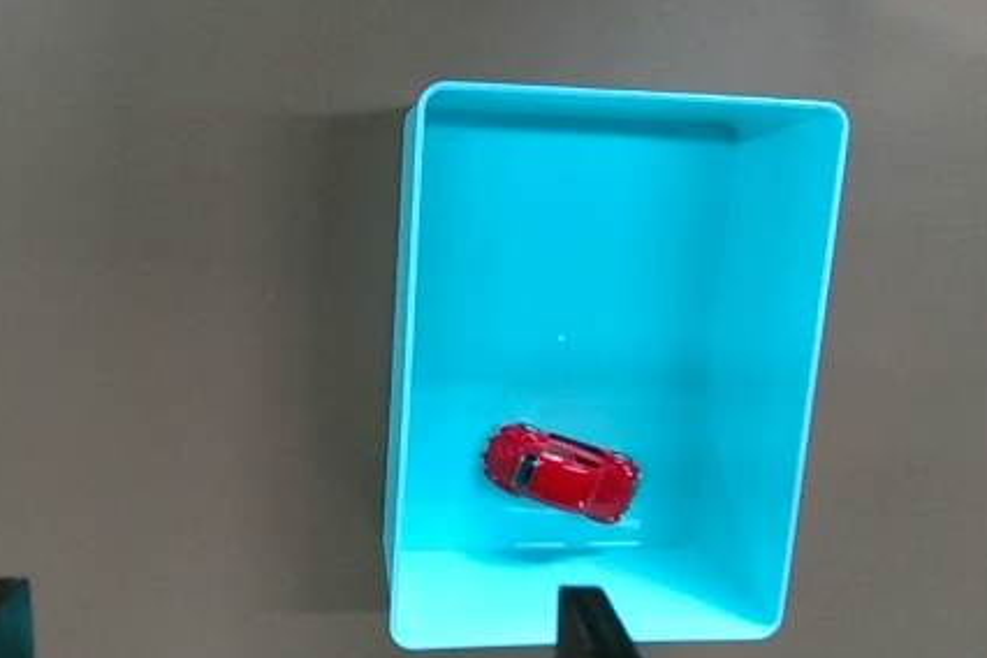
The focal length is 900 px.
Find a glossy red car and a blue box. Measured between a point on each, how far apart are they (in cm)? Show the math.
Glossy red car: at (543, 466), depth ~ 52.7 cm
Blue box: at (619, 251), depth ~ 56.8 cm
Offset across the image ~ 14.0 cm
Depth offset = 56.8 - 52.7 = 4.1 cm
Distance = sqrt(offset across the image**2 + depth offset**2) = sqrt(14.0**2 + 4.1**2) = 14.6 cm
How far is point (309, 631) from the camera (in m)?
0.574
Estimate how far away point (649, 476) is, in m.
0.591
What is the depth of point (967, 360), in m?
0.603
